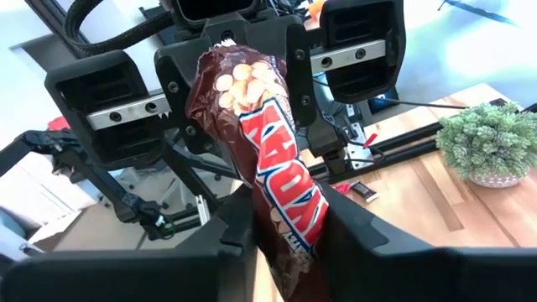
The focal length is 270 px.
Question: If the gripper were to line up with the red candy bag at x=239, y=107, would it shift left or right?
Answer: Left.

